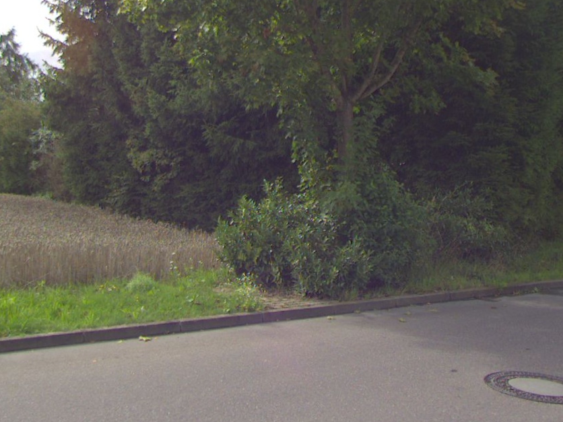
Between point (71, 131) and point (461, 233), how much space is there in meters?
13.5

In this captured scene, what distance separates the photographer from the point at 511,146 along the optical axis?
1160cm

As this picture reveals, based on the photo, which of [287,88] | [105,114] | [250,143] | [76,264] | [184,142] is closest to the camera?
[76,264]

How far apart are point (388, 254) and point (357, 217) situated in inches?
24.4

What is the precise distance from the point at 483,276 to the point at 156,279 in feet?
15.3

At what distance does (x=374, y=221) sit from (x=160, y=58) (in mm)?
9192

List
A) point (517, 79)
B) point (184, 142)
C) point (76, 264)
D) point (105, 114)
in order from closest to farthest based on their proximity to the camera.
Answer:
point (76, 264) < point (517, 79) < point (184, 142) < point (105, 114)

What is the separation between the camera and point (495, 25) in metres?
9.85

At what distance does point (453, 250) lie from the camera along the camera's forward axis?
12.2 metres

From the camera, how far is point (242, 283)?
24.0ft

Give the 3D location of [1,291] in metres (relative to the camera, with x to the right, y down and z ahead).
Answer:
(-2.95, 0.82, 6.72)

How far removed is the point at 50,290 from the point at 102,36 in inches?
557

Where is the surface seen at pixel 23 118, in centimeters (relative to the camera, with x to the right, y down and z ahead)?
(-1011, -348, 2477)

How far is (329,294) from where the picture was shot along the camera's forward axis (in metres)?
8.08

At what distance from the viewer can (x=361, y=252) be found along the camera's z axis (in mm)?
8534

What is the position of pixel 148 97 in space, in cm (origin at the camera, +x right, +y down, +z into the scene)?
(-309, -251, 1500)

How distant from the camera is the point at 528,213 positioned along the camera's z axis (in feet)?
40.8

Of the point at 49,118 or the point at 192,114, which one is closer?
the point at 192,114

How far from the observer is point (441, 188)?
12.0 metres

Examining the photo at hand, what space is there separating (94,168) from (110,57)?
3157mm

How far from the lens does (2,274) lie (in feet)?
24.0

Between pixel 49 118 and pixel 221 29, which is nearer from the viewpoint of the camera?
pixel 221 29

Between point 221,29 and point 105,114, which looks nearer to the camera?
point 221,29
